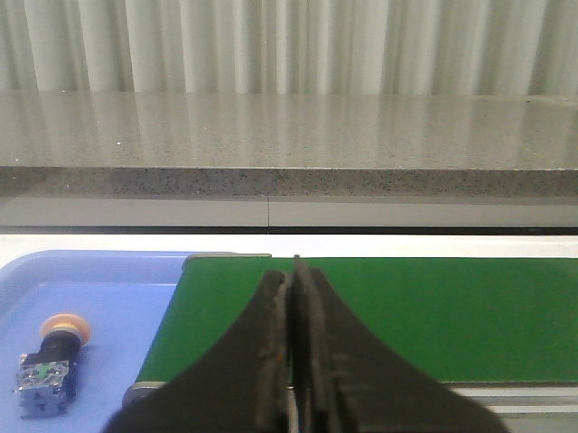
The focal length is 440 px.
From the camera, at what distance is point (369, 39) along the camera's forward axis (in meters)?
1.03

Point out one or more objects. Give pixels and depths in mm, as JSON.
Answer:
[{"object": "blue tray", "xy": [107, 290], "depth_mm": 470}, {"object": "green conveyor belt", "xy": [434, 316], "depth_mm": 323}, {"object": "button", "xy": [51, 360], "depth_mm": 333}]

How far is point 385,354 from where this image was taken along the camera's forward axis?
0.07 m

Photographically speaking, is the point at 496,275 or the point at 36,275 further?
the point at 36,275

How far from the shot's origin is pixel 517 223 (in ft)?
1.98

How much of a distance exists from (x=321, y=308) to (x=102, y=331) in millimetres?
375

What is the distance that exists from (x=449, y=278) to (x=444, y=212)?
0.24 meters

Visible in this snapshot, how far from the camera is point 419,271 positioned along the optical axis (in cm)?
37.9

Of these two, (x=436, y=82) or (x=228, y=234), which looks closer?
(x=228, y=234)

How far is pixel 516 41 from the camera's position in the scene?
1.04 meters

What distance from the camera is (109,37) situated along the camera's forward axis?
1056 millimetres

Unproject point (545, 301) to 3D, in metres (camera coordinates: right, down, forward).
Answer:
(0.194, 0.080, 0.339)

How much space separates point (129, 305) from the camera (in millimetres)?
445

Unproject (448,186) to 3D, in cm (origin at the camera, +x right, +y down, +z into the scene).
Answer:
(20.4, -1.3, 57.2)

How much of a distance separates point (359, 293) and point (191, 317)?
13.0cm

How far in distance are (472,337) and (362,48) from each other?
2.866 ft

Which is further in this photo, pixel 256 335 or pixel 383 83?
pixel 383 83

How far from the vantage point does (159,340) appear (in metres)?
0.30
